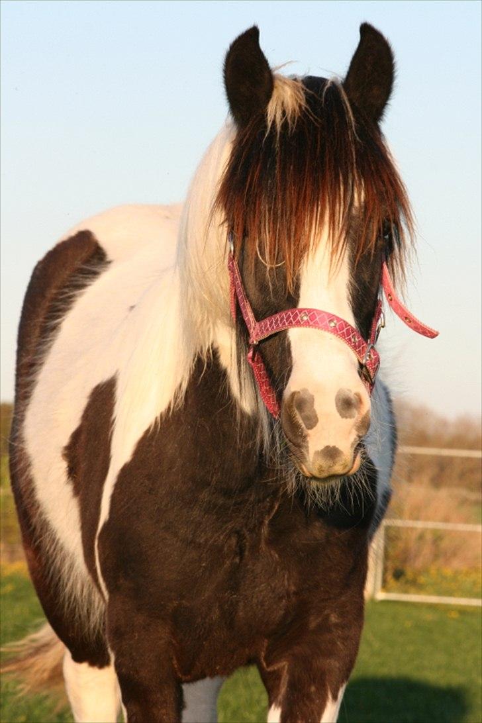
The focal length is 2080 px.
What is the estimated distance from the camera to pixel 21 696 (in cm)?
993

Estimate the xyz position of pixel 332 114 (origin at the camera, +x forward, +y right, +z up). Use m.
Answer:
(5.50, 0.24, 0.65)

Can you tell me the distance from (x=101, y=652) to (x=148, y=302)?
215 cm

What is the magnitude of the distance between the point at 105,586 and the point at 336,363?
1.77 meters

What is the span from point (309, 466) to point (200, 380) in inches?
46.1

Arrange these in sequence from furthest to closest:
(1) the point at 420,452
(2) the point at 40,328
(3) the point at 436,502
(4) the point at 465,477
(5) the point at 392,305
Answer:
(4) the point at 465,477 > (3) the point at 436,502 > (1) the point at 420,452 > (2) the point at 40,328 > (5) the point at 392,305

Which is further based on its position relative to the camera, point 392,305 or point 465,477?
point 465,477

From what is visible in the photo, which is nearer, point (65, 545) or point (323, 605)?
point (323, 605)

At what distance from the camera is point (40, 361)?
929 centimetres

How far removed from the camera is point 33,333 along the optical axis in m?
9.76

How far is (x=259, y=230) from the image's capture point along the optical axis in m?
5.24

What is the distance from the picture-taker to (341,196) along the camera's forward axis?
5.21m

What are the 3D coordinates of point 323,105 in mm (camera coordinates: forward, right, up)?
(5539, 220, 682)

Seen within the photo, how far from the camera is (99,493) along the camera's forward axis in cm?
667

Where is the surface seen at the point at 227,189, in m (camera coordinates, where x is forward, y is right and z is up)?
(5.41, -0.04, 0.45)

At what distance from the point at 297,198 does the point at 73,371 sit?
10.3 ft

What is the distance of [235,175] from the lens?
17.7ft

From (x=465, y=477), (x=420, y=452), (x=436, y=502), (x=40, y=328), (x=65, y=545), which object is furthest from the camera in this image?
(x=465, y=477)

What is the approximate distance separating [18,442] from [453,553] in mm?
15929

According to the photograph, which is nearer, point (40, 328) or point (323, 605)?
point (323, 605)

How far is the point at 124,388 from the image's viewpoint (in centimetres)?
662

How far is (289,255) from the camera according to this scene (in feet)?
16.7

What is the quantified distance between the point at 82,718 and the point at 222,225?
3771mm
